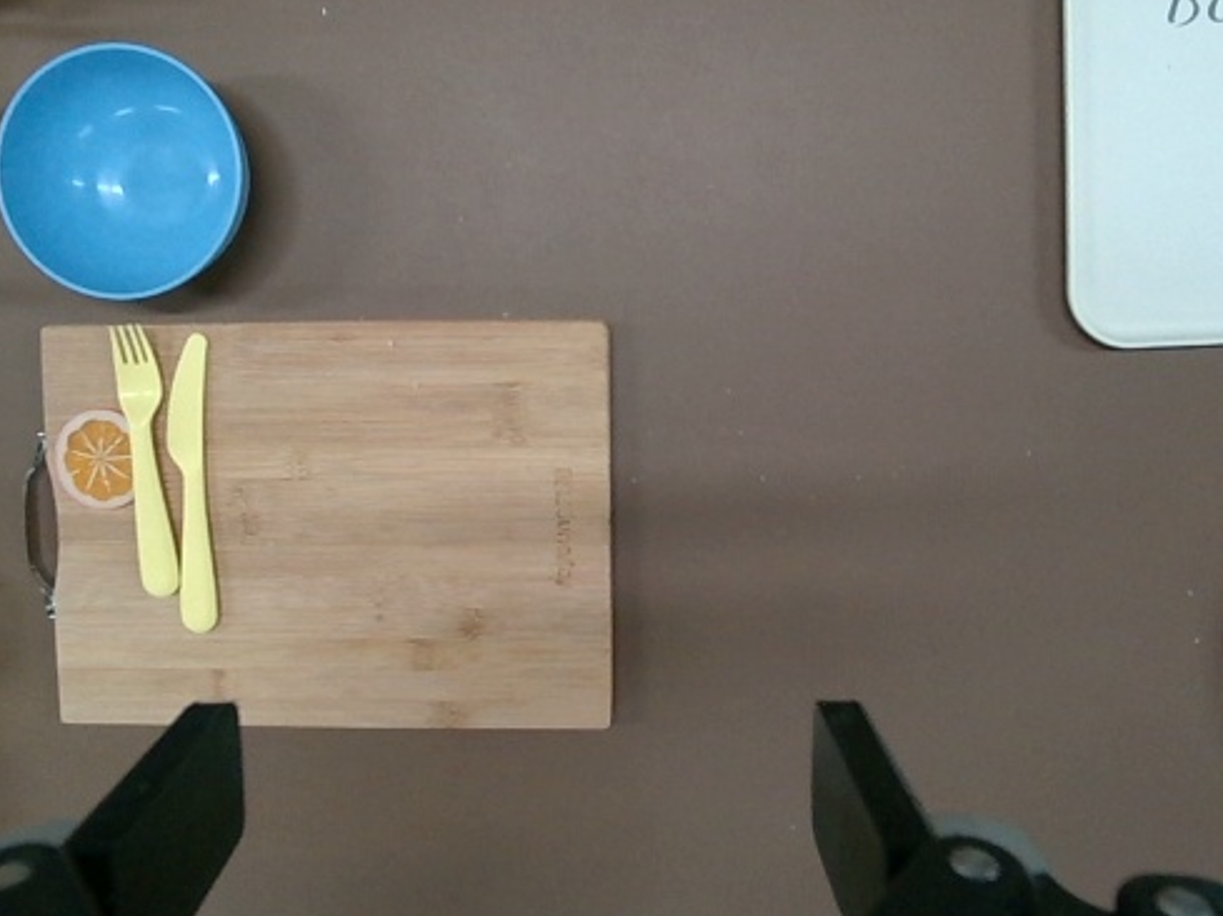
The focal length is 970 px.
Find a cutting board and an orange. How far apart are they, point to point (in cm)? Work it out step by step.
Cutting board: pixel (413, 471), depth ≈ 55.8 cm
Orange: pixel (91, 459), depth ≈ 56.2 cm
Offset across the image ≈ 19.0 cm
Depth offset = 56.2 - 55.8 = 0.4 cm
Distance = sqrt(offset across the image^2 + depth offset^2) = sqrt(19.0^2 + 0.4^2) = 19.0 cm
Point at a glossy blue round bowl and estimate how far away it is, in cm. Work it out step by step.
Position in the image: (118, 151)
Opposite edges: (121, 43), (121, 299)
Apparent size = 299 - 43 = 256 px
Actual size ≈ 13.6 cm
Depth = focal length * actual size / apparent size = 970 * 13.6 / 256 = 51.5 cm
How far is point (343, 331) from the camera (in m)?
0.555
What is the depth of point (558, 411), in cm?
55.3
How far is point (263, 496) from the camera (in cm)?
56.2
